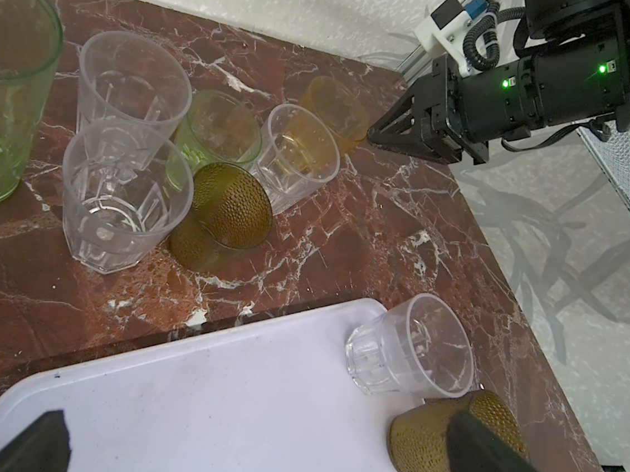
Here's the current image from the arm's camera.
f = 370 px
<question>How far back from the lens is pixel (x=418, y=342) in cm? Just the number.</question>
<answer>41.1</answer>
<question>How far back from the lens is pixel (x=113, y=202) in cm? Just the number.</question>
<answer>30.0</answer>
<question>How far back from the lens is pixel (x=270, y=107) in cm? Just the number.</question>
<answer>49.2</answer>
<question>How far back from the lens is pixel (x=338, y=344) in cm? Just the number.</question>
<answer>40.0</answer>
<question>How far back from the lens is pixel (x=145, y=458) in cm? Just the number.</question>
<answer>25.1</answer>
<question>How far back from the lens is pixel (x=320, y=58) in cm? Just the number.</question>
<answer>61.8</answer>
